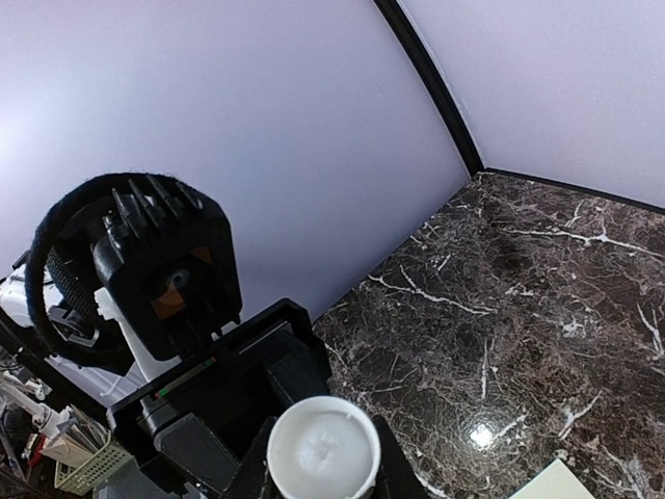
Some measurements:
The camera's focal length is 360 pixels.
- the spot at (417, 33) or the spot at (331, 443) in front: The spot at (331, 443)
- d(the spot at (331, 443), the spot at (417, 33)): 30.1 inches
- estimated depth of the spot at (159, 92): 20.2 inches
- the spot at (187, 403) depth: 4.7 inches
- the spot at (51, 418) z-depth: 36.4 inches
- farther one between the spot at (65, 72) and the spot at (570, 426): The spot at (65, 72)
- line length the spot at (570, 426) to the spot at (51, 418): 57.3 inches
